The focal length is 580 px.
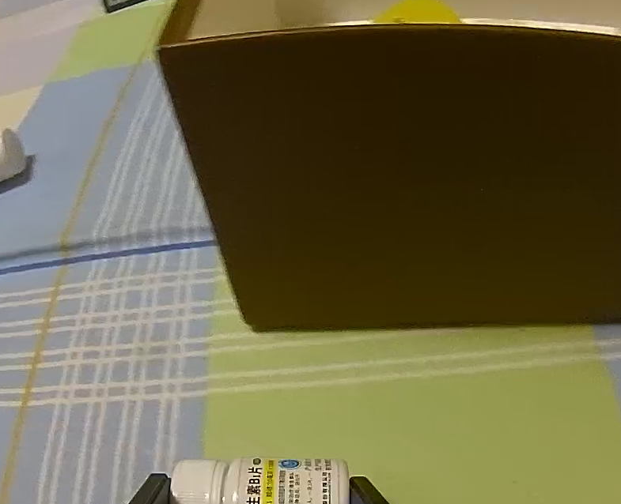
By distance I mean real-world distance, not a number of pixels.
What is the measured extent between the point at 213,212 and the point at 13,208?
175 mm

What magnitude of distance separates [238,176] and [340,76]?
44 mm

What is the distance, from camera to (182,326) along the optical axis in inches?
9.06

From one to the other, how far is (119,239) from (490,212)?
171mm

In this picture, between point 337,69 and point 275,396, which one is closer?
point 337,69

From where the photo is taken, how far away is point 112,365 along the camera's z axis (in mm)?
220

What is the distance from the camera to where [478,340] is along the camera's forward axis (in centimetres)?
21.2

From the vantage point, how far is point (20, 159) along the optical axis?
0.304 m

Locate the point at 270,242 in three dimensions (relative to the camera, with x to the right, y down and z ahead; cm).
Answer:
(-1.2, -0.3, 18.8)

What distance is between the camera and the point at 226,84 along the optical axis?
14.3 centimetres

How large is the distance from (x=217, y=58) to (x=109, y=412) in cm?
13.7

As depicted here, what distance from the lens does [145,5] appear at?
0.448 m

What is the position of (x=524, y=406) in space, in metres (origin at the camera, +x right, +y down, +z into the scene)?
(0.075, 0.051, 0.192)

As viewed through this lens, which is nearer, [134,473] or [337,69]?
[337,69]

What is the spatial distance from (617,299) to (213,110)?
155 millimetres

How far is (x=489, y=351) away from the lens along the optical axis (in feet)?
0.684

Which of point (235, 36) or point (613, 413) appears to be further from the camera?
point (613, 413)

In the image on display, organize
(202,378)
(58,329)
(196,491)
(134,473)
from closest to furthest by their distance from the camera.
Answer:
(196,491) < (134,473) < (202,378) < (58,329)

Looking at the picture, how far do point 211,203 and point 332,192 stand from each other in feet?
0.118

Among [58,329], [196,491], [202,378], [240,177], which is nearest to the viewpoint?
[196,491]

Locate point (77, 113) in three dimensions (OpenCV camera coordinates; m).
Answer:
(-0.143, -0.092, 0.348)

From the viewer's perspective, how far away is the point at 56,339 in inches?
9.14

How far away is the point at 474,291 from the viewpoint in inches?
7.85
